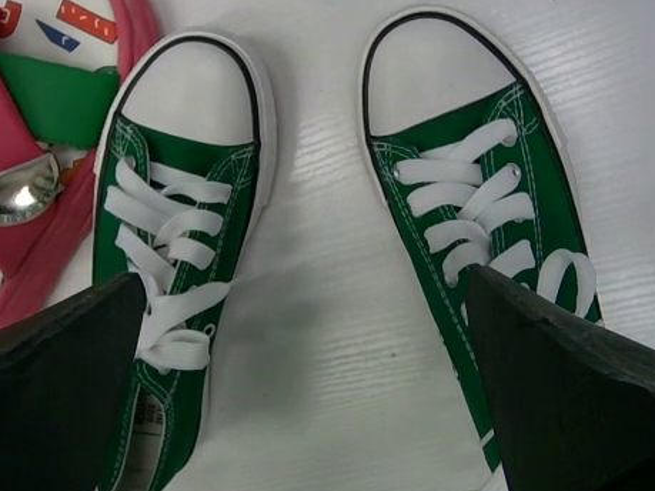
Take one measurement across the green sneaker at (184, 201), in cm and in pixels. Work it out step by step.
True size: about 23.2 cm
Edge pixels: (173, 475), (191, 31)
Size in pixels = sqrt((191 - 173)^2 + (475 - 31)^2) = 444 px
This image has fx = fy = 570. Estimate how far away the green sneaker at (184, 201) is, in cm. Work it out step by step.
Depth = focal length * true size / size in pixels = 570 * 23.2 / 444 = 29.8 cm
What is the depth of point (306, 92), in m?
0.318
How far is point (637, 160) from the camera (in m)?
0.278
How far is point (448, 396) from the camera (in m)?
0.310
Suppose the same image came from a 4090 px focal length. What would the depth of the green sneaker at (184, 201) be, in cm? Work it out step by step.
Depth = focal length * true size / size in pixels = 4090 * 23.2 / 444 = 213.7 cm
